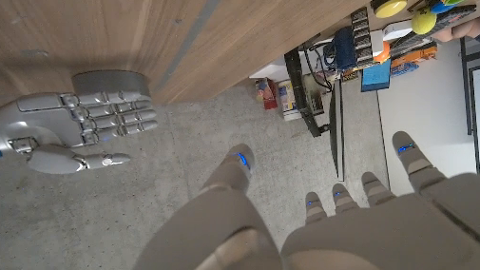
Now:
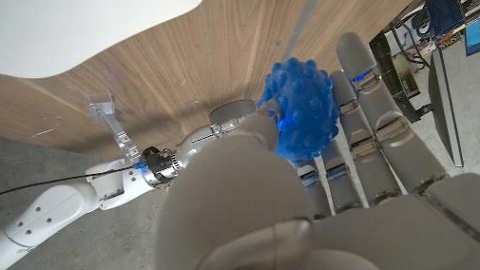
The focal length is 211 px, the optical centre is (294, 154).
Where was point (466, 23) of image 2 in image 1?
[359, 66]
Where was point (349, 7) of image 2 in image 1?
[262, 13]
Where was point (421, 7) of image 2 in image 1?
[330, 39]
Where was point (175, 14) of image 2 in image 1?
out of view
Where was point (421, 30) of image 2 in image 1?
[328, 60]
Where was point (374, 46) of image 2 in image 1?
[288, 59]
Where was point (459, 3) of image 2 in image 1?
[355, 48]
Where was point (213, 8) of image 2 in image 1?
out of view
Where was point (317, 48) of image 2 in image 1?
[230, 42]
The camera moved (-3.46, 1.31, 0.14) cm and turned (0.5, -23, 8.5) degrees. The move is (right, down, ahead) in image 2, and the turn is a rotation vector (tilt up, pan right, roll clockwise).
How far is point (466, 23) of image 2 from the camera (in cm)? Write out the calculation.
Same point in image 1: (359, 66)
Lens distortion: small, but non-square pixels can throw off triangulation
Depth by eye ≈ 48.2 cm
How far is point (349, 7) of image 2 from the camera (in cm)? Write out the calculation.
Same point in image 1: (262, 13)
Lens distortion: small, but non-square pixels can throw off triangulation
Depth by eye ≈ 36.1 cm
